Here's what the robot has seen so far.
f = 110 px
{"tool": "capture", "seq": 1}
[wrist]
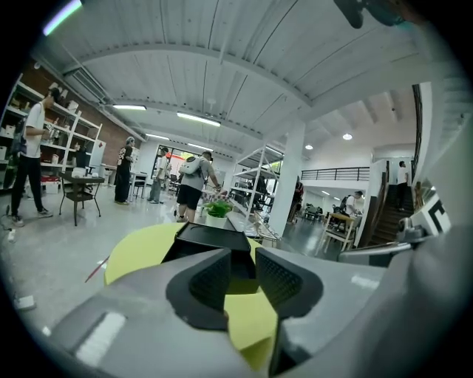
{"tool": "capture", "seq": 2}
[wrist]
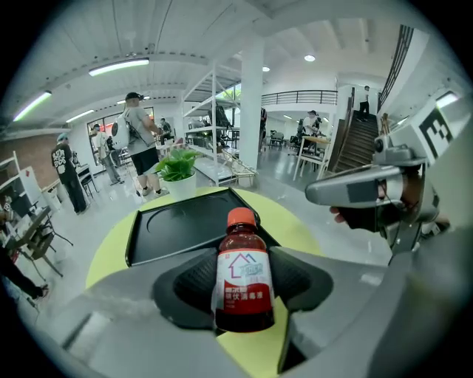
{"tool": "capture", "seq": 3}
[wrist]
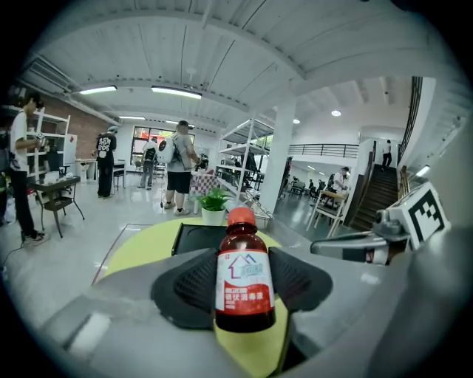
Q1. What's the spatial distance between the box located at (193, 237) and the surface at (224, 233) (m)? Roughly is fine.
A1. Around 0.1 m.

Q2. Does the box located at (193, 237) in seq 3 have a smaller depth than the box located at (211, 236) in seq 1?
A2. Yes.

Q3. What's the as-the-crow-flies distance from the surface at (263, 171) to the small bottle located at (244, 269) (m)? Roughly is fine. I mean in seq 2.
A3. Around 2.1 m.

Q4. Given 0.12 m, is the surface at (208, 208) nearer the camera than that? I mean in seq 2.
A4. No.

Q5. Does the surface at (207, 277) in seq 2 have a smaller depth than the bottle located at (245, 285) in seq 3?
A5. No.

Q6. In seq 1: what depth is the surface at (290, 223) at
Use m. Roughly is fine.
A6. Around 3.2 m.

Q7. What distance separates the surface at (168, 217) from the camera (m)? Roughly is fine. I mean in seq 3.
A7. Around 1.6 m.

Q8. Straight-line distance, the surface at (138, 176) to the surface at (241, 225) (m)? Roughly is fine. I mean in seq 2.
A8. Around 2.0 m.

